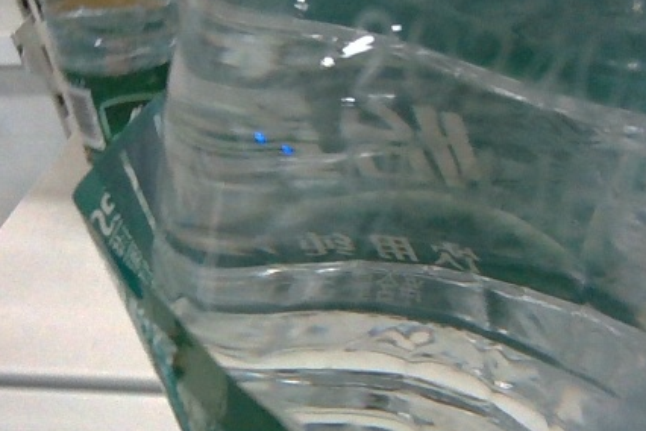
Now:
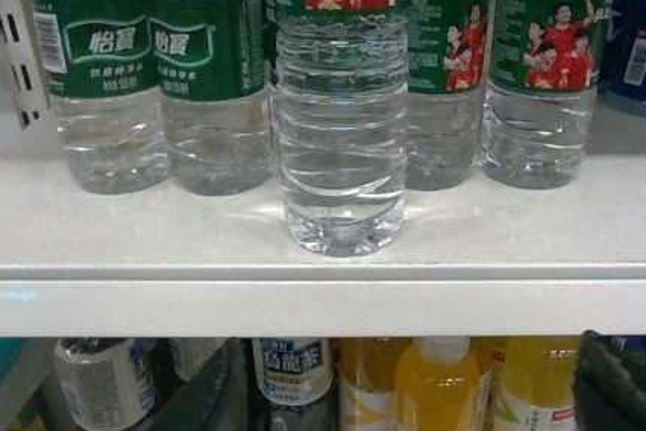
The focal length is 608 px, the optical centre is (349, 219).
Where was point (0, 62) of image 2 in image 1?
[30, 47]
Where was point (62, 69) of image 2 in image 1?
[100, 145]
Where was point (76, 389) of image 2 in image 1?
hidden
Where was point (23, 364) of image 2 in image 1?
hidden
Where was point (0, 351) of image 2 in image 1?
hidden
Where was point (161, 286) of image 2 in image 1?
hidden
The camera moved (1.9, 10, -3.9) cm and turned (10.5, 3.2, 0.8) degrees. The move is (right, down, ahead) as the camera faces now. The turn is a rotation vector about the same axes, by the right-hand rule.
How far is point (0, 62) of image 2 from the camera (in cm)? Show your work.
Match in image 1: (30, 47)
Lens distortion: small
Corrected for the turn = (30, 47) rotated by (-10.5, -3.2, -0.8) degrees = (-5, 164)
Disparity in y = 164 − 62 = 102 px
Pixels from centre = 164 − 219 = -55 px
Depth = (focal length × move down − pixels from centre × move ahead) ÷ disparity = (608 × 10 − (-55) × (-3.9)) ÷ 102 = (6080 − 214.5) ÷ 102 = 5865.5 ÷ 102 = 57.5 cm
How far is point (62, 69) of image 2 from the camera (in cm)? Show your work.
Match in image 1: (100, 145)
Lens distortion: small
Corrected for the turn = (100, 145) rotated by (-10.5, -3.2, -0.8) degrees = (60, 260)
Disparity in y = 260 − 69 = 191 px
Pixels from centre = 260 − 219 = 41 px
Depth = (focal length × move down − pixels from centre × move ahead) ÷ disparity = (608 × 10 − 41 × (-3.9)) ÷ 191 = (6080 − (-159.9)) ÷ 191 = 6239.9 ÷ 191 = 32.7 cm
